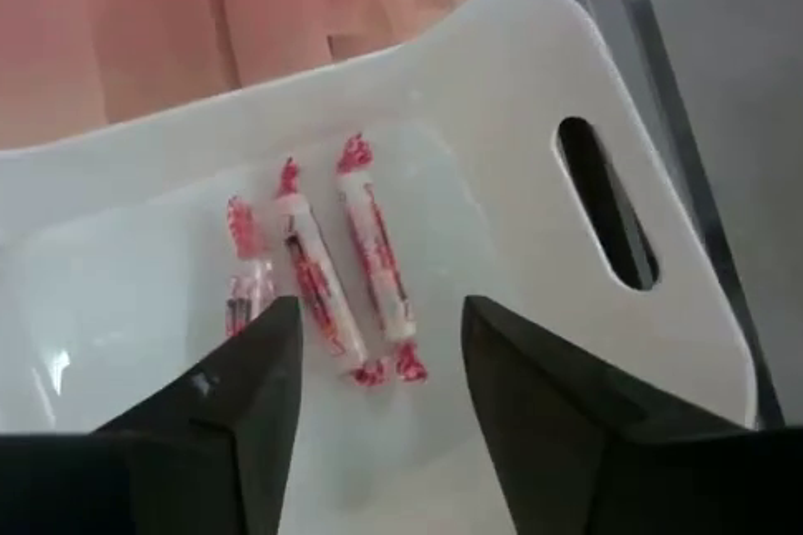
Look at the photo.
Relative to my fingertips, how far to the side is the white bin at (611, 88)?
Right by 65 mm.

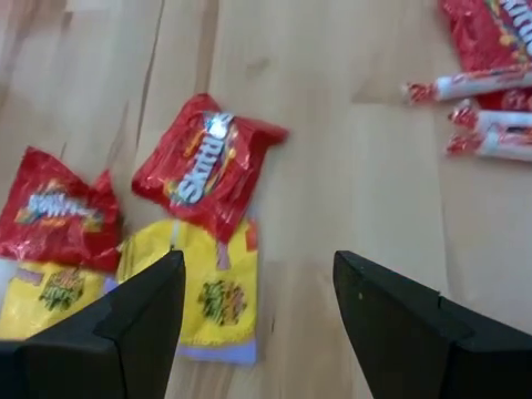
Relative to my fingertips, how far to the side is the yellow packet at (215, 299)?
Left by 17 mm.

